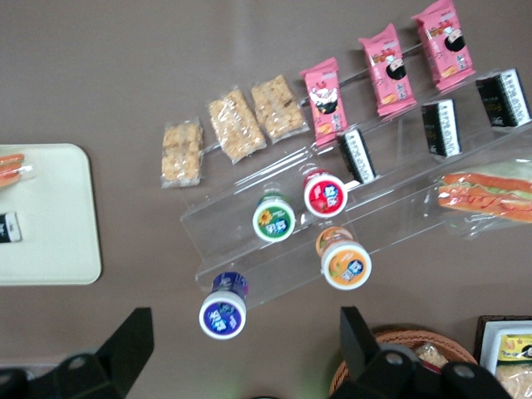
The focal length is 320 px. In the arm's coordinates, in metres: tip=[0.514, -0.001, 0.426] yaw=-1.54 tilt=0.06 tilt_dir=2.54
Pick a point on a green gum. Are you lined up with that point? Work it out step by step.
Green gum: pixel (274, 219)
Where the gripper would land: (269, 205)
Offset right in the picture ≈ 0.006 m
Offset up in the picture ≈ -0.019 m
Picture right, in the arm's axes = (cos(yaw), sin(yaw)) = (cos(-1.54), sin(-1.54)) = (0.031, -1.000)
Picture up, in the arm's axes = (-sin(yaw), cos(yaw)) = (1.000, 0.031)
Move = offset right * picture right + offset up * picture up = 0.006 * (0.031, -1.000) + (-0.019) * (1.000, 0.031) = (-0.019, -0.007) m
Goal = tip + move = (0.514, -0.001) + (-0.019, -0.007) = (0.495, -0.008) m
Length of the move = sqrt((-0.019)^2 + (-0.007)^2) = 0.02025 m
Lined up (within 0.02 m)? 0.02025 >= 0.02, so no
